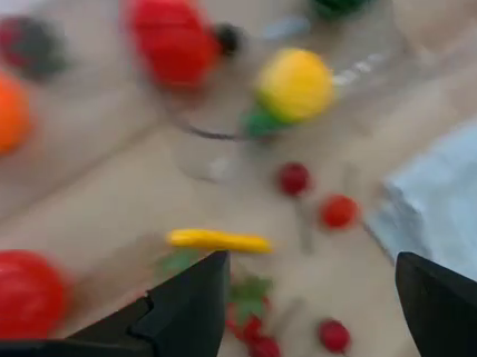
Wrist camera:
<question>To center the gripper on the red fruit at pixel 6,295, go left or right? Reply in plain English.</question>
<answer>To grasp the red fruit at pixel 6,295, the jaws have to slide left.</answer>
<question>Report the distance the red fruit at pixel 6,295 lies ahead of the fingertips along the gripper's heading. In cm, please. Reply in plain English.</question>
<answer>To be level with the red fruit at pixel 6,295, the gripper must still advance 5.5 cm.</answer>
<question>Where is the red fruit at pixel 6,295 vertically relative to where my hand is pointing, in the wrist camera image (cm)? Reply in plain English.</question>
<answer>For the arm to point straight at the red fruit at pixel 6,295, its up/down shift in the gripper's own frame is 4.9 cm down.</answer>
